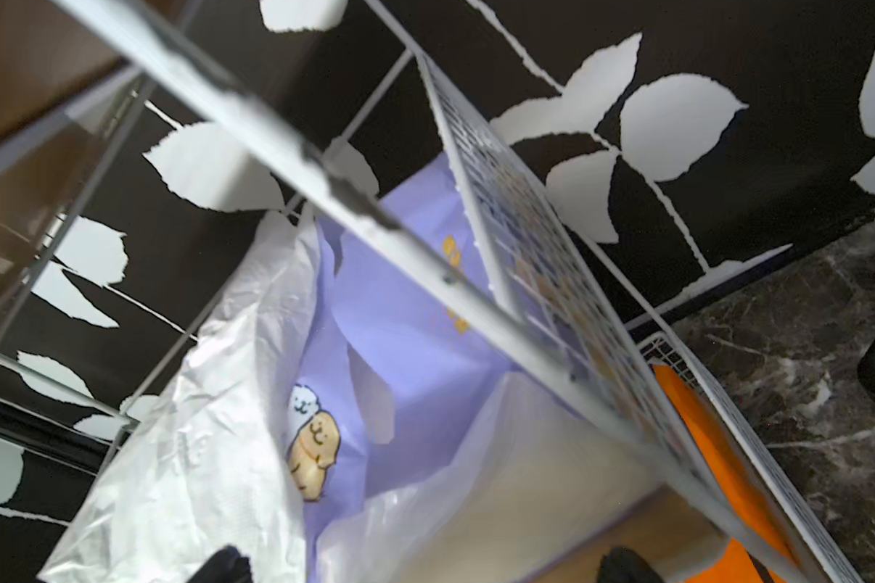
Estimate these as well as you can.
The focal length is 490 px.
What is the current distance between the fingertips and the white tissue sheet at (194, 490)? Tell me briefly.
roughly 0.068 m
